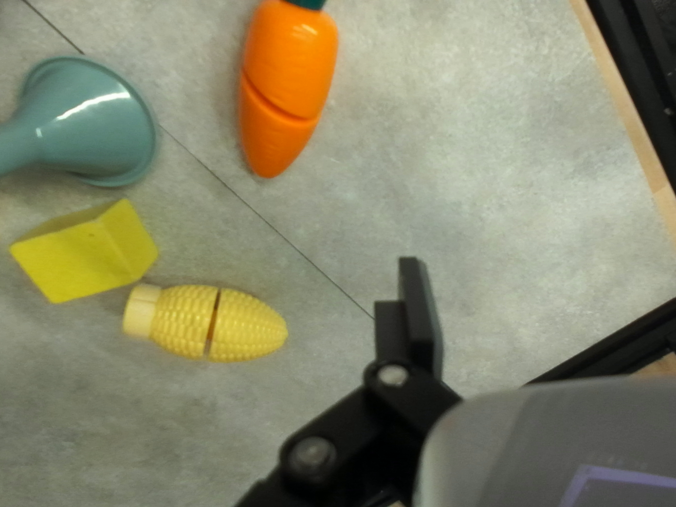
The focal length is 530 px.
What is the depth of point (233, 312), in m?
0.253
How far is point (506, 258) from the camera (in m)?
0.289
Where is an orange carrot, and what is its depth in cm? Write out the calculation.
Pixel: (293, 67)
Endpoints: (239, 82), (328, 92)
Apparent size = sqrt((328 - 239)^2 + (92 - 82)^2) = 90 px
Actual size ≈ 3.3 cm
Distance from the camera = focal length * actual size / apparent size = 530 * 3.3 / 90 = 19.4 cm
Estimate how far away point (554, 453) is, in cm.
7.1
